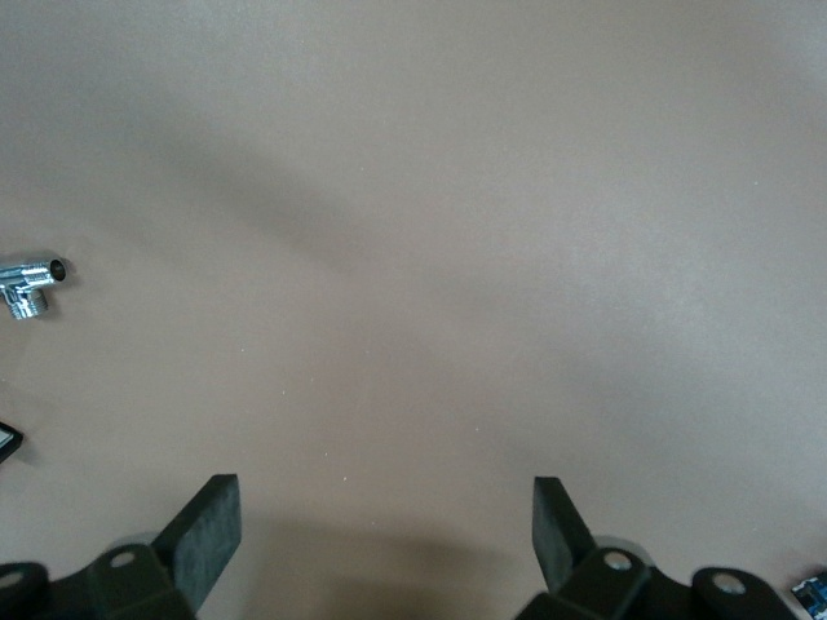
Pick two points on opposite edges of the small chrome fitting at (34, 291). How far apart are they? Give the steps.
True span ≈ 3.7 cm
Opposite edges: (30, 260), (38, 315)
Span in pixels = √((38 - 30)² + (315 - 260)²) = 56 px
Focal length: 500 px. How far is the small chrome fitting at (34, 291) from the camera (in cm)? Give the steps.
Distance from the camera = focal length · true span / span in pixels = 500 · 3.7 / 56 = 33.0 cm
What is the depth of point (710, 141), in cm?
31.6
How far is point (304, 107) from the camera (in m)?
0.305
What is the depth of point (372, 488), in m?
0.393
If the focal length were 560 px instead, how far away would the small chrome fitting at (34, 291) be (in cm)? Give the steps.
Distance from the camera = focal length · true span / span in pixels = 560 · 3.7 / 56 = 37.0 cm
